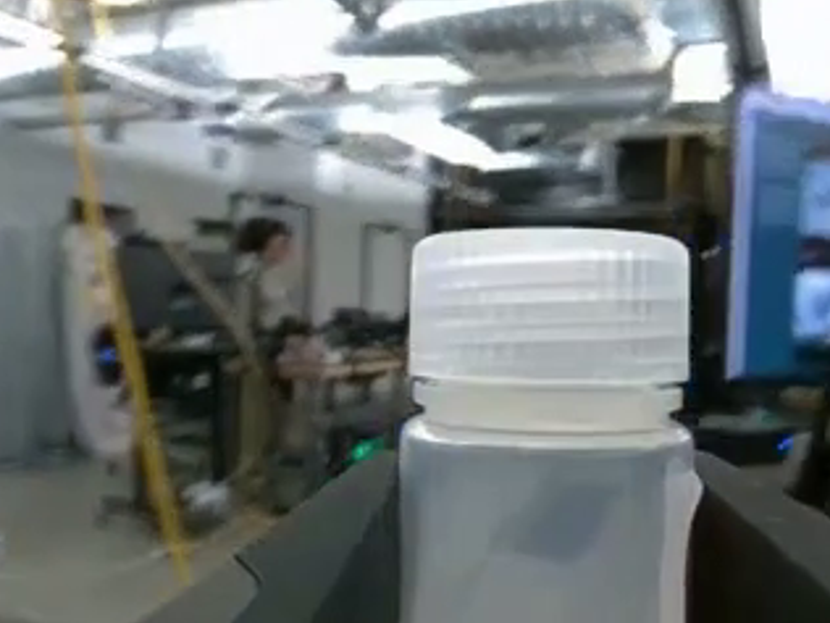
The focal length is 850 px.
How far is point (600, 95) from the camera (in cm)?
512.5
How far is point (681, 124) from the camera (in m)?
5.552
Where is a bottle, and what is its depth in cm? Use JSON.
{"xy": [547, 479], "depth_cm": 9.2}
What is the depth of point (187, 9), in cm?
474.0
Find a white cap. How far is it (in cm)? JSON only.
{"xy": [547, 306], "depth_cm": 9.3}
